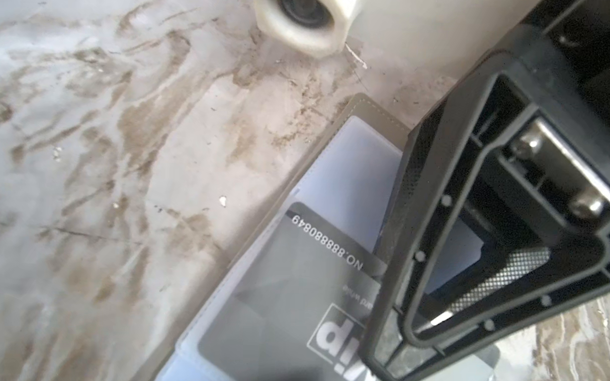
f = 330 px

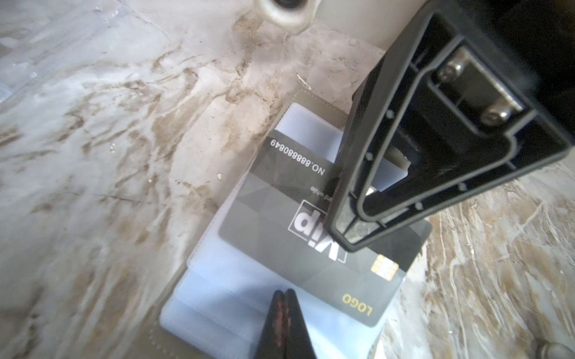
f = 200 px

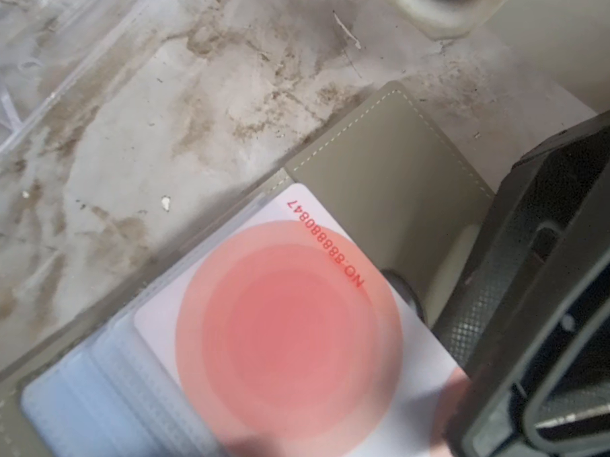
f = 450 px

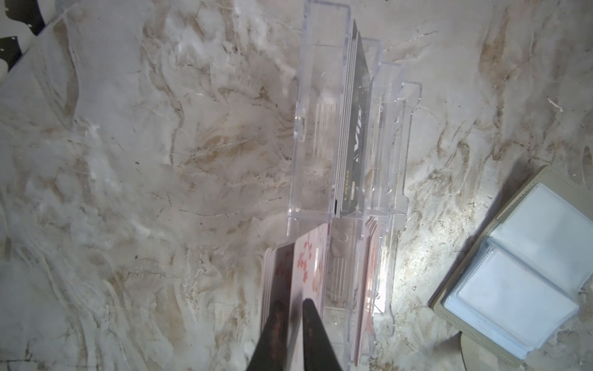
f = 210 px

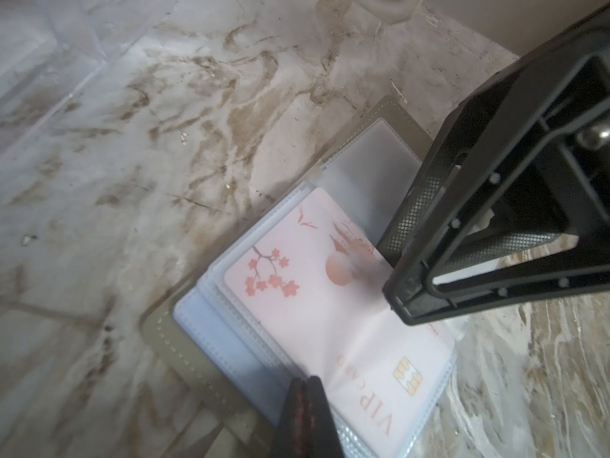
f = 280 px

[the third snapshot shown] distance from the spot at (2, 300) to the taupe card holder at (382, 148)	13.0cm.
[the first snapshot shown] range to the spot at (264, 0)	11.1cm.
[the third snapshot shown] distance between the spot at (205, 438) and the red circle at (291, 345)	2.7cm.
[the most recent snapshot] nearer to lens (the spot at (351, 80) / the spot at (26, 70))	The spot at (26, 70).
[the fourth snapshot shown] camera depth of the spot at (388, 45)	18.9cm.
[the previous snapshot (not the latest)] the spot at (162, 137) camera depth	19.8cm.
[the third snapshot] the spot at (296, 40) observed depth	17.8cm.
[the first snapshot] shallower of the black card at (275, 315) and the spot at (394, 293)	The spot at (394, 293).
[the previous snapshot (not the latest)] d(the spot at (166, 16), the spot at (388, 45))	20.4cm.
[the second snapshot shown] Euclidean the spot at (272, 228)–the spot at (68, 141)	11.5cm.
